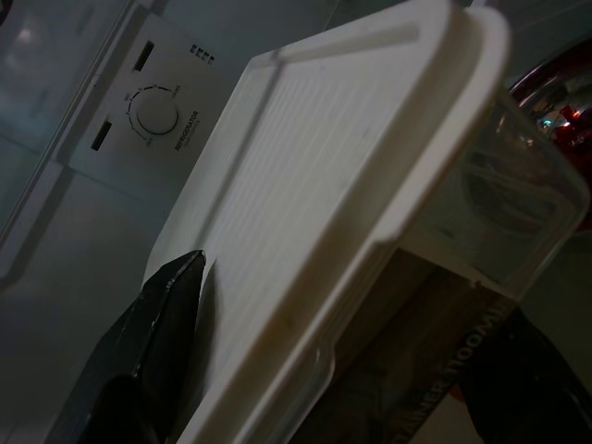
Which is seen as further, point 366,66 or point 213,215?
point 213,215

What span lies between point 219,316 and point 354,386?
3.5 centimetres

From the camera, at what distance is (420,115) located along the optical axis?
2.47 inches

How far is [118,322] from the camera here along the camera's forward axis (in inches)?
2.88

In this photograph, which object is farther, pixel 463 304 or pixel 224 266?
pixel 224 266

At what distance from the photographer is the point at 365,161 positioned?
0.214 ft

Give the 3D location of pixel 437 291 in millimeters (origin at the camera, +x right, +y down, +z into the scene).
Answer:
(24, 12, 66)

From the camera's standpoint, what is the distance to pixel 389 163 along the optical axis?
0.208 feet

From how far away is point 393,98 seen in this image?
6.7 cm

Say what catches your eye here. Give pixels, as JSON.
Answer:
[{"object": "white thermostat dial panel", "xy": [158, 115]}]

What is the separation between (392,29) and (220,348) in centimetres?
7.5

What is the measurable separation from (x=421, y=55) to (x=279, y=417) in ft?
0.221

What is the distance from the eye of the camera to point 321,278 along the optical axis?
0.065 meters

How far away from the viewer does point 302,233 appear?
7.2cm

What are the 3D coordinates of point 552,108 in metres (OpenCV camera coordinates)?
(0.247, -0.110, 0.367)

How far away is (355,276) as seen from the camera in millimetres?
61

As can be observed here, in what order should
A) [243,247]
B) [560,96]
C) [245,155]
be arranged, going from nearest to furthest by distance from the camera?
1. [243,247]
2. [245,155]
3. [560,96]

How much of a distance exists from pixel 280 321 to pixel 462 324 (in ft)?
0.110
